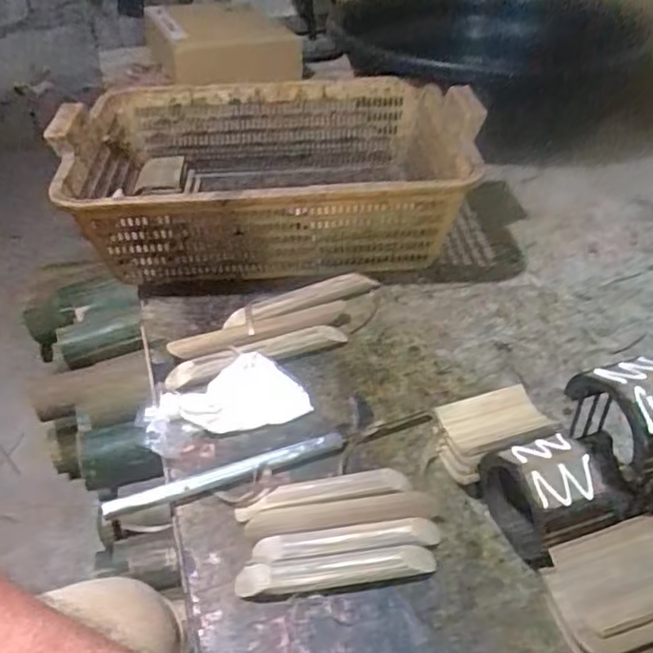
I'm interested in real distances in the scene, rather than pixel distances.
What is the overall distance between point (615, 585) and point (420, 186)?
345mm

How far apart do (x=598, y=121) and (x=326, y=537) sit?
65.1 cm

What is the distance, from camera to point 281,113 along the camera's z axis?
31.16 inches

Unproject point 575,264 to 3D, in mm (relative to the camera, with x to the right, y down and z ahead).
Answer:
(254, -64, 678)

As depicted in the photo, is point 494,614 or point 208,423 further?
point 208,423

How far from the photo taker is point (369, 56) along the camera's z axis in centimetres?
104.7

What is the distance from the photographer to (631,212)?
749 mm

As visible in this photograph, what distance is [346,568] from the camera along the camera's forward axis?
1.326 ft

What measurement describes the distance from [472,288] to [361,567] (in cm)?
32.1

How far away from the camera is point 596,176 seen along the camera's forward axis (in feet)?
2.728

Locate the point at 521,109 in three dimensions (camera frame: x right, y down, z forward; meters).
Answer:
(0.229, -0.255, 0.782)

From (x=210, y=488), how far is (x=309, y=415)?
98 millimetres

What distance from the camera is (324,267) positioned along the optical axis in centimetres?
66.1

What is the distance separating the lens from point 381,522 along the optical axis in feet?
1.403

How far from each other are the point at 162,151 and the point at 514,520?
599 millimetres

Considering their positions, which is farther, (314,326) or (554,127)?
(554,127)

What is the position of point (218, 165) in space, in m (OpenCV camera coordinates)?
(-0.135, -0.202, 0.833)

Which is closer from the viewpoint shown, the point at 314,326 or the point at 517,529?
the point at 517,529

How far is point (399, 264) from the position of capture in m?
0.665

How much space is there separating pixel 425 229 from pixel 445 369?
0.482 feet

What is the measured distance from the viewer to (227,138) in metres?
0.805

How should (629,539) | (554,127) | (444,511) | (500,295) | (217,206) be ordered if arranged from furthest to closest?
1. (554,127)
2. (500,295)
3. (217,206)
4. (444,511)
5. (629,539)

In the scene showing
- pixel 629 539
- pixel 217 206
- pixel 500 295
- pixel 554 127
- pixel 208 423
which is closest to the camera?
pixel 629 539
